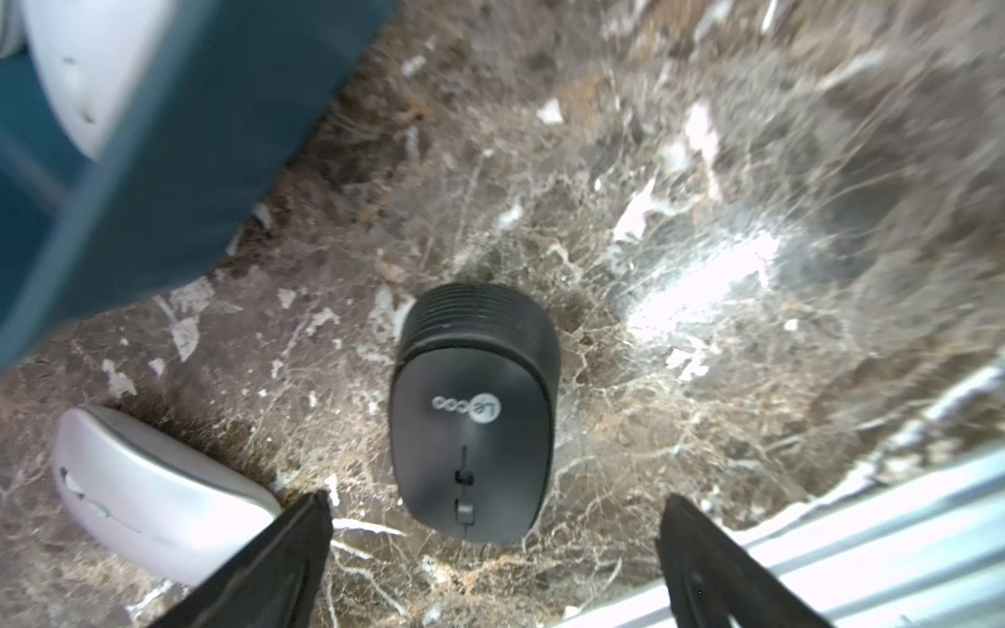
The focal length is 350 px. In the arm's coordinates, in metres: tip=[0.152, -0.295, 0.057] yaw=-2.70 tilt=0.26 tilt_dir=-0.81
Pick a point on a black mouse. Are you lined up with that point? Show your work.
Black mouse: at (472, 414)
Where the gripper would land: (496, 466)
Offset right in the picture ≈ -0.007 m
Offset up in the picture ≈ 0.018 m
Picture right, in the arm's axes = (cos(yaw), sin(yaw)) = (cos(-2.70), sin(-2.70)) = (-0.904, -0.427)
Picture up, in the arm's axes = (-sin(yaw), cos(yaw)) = (0.427, -0.904)
Move = offset right × picture right + offset up × picture up = -0.007 × (-0.904, -0.427) + 0.018 × (0.427, -0.904) = (0.014, -0.013) m
Goal = tip + move = (0.152, -0.295) + (0.014, -0.013) = (0.166, -0.308) m
Length of the move = √(0.014² + (-0.013)²) = 0.019 m
Lined up (within 0.02 m)? 0.019 < 0.02, so yes
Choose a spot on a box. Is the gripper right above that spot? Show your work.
Box: at (179, 136)
Where the gripper would land: (496, 466)
Offset right in the picture ≈ -0.062 m
Offset up in the picture ≈ 0.087 m
Picture right, in the arm's axes = (cos(yaw), sin(yaw)) = (cos(-2.70), sin(-2.70)) = (-0.904, -0.427)
Picture up, in the arm's axes = (-sin(yaw), cos(yaw)) = (0.427, -0.904)
Move = offset right × picture right + offset up × picture up = -0.062 × (-0.904, -0.427) + 0.087 × (0.427, -0.904) = (0.093, -0.052) m
Goal = tip + move = (0.152, -0.295) + (0.093, -0.052) = (0.245, -0.347) m
Length of the move = √(0.093² + (-0.052)²) = 0.107 m
Lined up (within 0.02 m)? 0.107 ≥ 0.02, so no
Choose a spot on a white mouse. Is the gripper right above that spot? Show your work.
White mouse: at (157, 490)
Where the gripper would land: (496, 466)
Offset right in the picture ≈ -0.139 m
Offset up in the picture ≈ -0.026 m
Picture right, in the arm's axes = (cos(yaw), sin(yaw)) = (cos(-2.70), sin(-2.70)) = (-0.904, -0.427)
Picture up, in the arm's axes = (-sin(yaw), cos(yaw)) = (0.427, -0.904)
Move = offset right × picture right + offset up × picture up = -0.139 × (-0.904, -0.427) + (-0.026) × (0.427, -0.904) = (0.115, 0.083) m
Goal = tip + move = (0.152, -0.295) + (0.115, 0.083) = (0.267, -0.212) m
Length of the move = √(0.115² + 0.083²) = 0.142 m
Lined up (within 0.02 m)? 0.142 ≥ 0.02, so no
